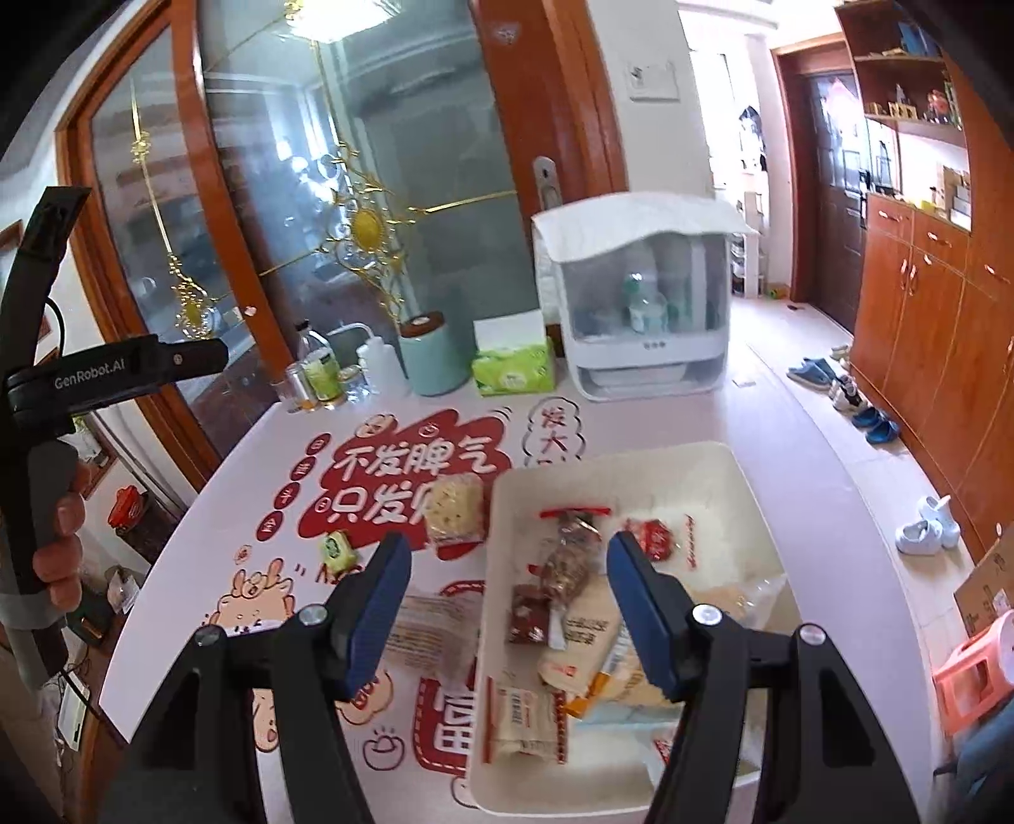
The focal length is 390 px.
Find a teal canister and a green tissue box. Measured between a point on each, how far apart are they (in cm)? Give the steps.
Teal canister: pixel (435, 364), depth ≈ 67.8 cm
Green tissue box: pixel (523, 370), depth ≈ 62.9 cm
Difference in the image plane ≈ 15.7 cm
Depth difference = 67.8 - 62.9 = 4.9 cm
Distance = √(difference in the image plane² + depth difference²) = √(15.7² + 4.9²) = 16.4 cm
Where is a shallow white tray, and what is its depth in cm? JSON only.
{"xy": [698, 482], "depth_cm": 38.0}
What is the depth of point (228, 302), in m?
0.77
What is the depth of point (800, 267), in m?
2.16
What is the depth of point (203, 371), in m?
0.15
